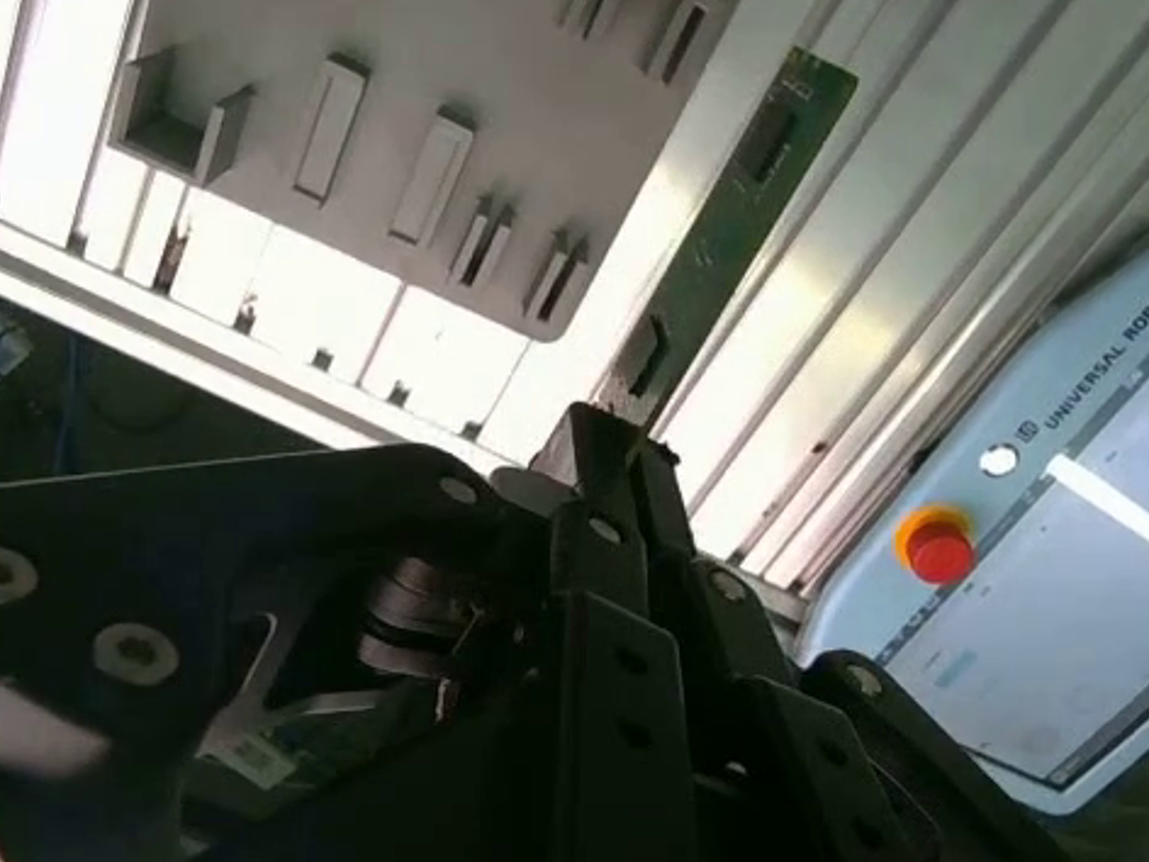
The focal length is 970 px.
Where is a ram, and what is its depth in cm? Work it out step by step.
Pixel: (731, 220)
Edges: (695, 220), (756, 256)
Apparent size = √((756 − 695)² + (256 − 220)²) = 71 px
Real size ≈ 1.3 cm
Depth = focal length × real size ÷ apparent size = 970 × 1.3 ÷ 71 = 17.8 cm
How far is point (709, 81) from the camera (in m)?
0.393
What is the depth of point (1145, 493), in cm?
46.1
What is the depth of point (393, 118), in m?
0.394
